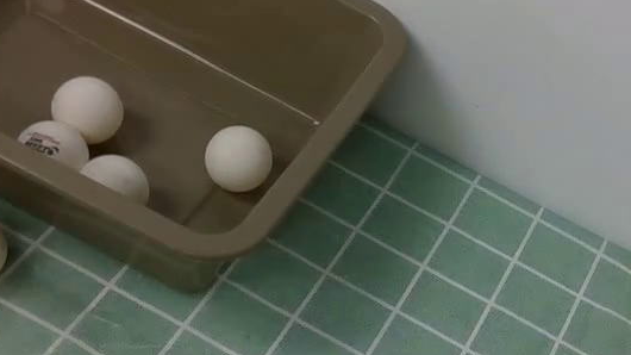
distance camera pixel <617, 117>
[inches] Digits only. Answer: 25.3
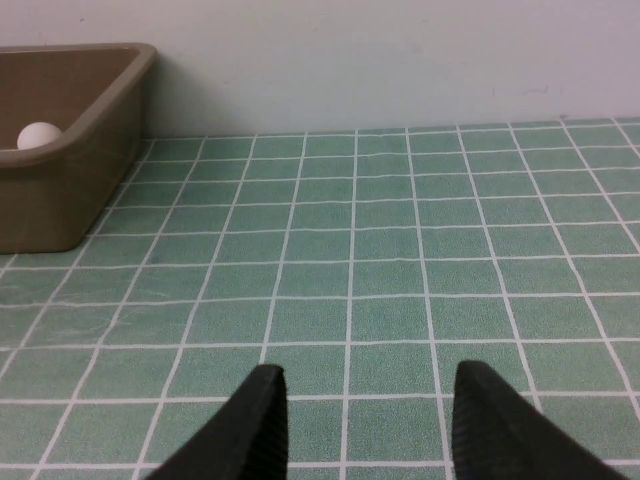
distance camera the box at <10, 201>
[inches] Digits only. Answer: 15.6
